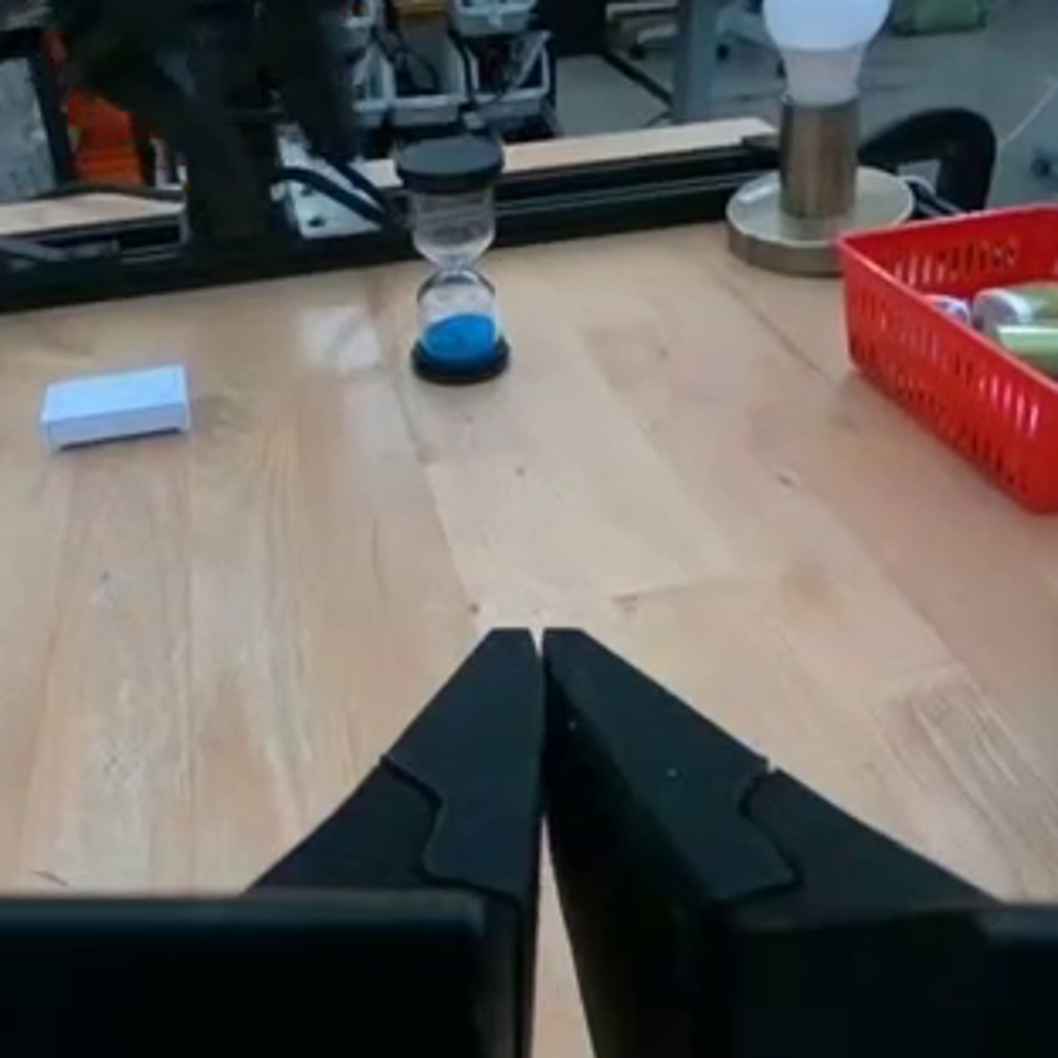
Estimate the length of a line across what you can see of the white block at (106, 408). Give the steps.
True size ≈ 6.1 cm
Endpoints: (43, 417), (187, 397)
Size in the image = sqrt((187 - 43)^2 + (417 - 397)^2) = 145 px
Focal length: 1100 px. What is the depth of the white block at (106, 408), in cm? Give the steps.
Distance = focal length * true size / size in the image = 1100 * 6.1 / 145 = 46.3 cm
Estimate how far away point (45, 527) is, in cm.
42.7
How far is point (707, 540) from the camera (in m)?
0.39
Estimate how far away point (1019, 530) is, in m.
0.39
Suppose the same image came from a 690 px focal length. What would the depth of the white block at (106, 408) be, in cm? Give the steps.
Distance = focal length * true size / size in the image = 690 * 6.1 / 145 = 29.0 cm
